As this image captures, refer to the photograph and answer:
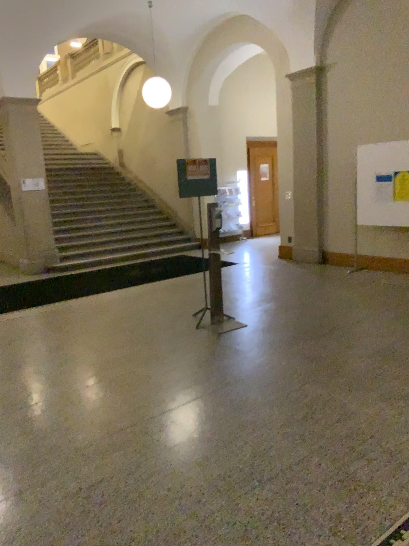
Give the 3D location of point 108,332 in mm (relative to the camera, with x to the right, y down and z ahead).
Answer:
(-1017, 704, 4871)

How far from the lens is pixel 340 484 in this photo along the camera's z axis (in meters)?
2.29

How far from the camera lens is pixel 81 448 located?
2.74m

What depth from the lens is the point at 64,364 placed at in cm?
406

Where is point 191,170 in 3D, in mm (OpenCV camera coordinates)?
(-124, -1010, 4770)

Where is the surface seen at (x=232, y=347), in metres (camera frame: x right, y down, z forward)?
(0.27, 0.75, 4.23)

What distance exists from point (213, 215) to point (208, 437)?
261 centimetres

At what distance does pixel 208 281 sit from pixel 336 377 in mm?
1905

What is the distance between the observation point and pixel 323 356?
388cm

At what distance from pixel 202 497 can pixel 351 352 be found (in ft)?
7.04

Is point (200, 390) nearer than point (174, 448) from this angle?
No

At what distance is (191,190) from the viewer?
479 cm

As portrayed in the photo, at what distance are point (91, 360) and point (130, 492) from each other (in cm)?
194

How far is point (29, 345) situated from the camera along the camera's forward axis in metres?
4.64

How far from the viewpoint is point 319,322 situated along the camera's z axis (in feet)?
15.5

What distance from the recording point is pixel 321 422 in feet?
9.39

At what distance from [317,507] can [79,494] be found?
119 centimetres

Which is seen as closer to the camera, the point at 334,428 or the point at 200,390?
the point at 334,428

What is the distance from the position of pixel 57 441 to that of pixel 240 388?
1334 millimetres

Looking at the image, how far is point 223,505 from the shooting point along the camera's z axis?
220 cm
